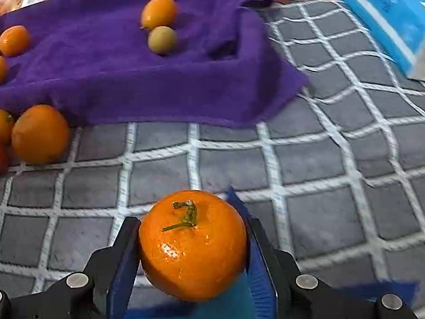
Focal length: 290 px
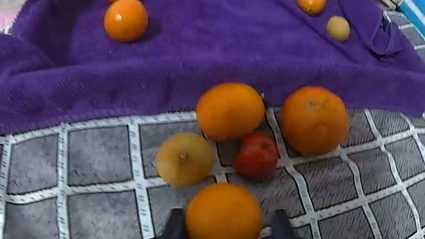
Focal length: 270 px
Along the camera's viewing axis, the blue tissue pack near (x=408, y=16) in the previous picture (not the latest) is 16.9 cm out.
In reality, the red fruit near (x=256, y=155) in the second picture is 2.2 cm wide.
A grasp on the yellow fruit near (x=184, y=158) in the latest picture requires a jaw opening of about 2.9 cm.
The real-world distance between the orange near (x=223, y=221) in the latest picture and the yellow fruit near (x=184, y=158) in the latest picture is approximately 3.5 cm.
